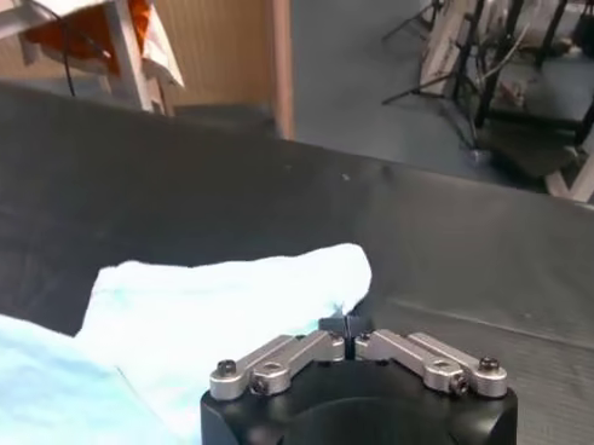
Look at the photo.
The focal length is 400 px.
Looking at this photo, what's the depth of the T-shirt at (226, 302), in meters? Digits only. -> 0.234
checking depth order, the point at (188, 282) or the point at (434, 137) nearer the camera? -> point at (188, 282)
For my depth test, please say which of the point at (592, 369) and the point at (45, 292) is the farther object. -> point at (45, 292)
